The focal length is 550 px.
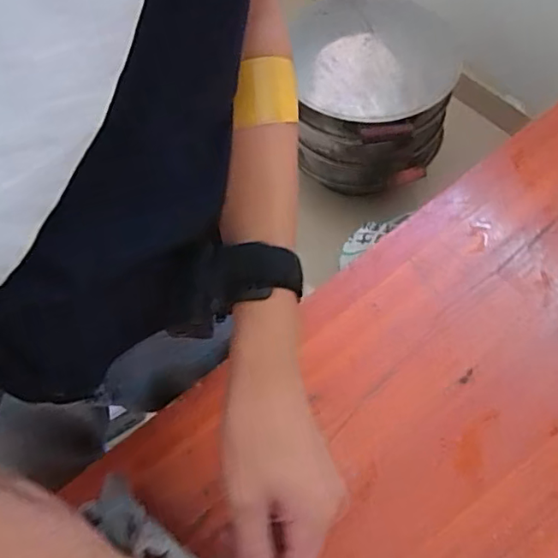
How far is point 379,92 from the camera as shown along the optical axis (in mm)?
1203

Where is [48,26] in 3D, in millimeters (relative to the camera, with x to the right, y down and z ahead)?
(-90, -99, 213)

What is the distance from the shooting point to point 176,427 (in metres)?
0.497

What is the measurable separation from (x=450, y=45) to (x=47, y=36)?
124.1cm

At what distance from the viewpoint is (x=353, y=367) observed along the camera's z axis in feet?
1.702

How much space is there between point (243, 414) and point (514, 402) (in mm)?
289

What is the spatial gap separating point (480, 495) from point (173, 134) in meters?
0.378

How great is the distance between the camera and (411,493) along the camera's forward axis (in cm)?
46.6

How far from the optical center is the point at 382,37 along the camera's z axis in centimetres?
123.0

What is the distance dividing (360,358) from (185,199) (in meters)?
0.255

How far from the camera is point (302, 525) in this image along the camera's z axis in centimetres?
32.1

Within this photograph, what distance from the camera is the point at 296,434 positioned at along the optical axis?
32.7cm

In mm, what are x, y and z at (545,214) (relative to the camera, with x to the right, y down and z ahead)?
(290, -71, 596)

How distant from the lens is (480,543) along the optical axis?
44.6 cm

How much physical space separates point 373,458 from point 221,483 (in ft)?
0.432

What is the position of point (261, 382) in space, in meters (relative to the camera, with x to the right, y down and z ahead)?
(-0.010, 0.060, 0.330)

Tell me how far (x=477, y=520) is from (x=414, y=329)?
17.0 cm

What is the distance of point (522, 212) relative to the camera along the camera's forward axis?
596mm
